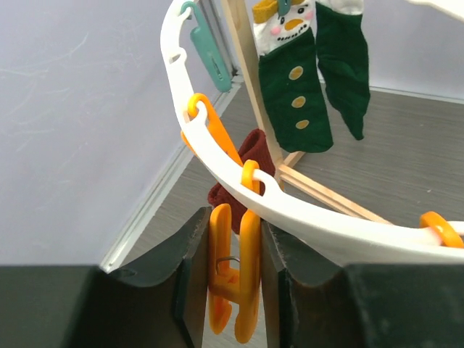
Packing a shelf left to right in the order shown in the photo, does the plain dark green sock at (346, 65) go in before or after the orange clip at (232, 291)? after
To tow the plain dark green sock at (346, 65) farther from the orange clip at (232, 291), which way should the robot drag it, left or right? right
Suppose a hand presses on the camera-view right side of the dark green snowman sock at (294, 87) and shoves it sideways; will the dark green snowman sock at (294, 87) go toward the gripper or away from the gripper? toward the gripper
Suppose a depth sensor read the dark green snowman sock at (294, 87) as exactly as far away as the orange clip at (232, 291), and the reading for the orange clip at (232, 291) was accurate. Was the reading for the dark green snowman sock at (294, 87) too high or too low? too low
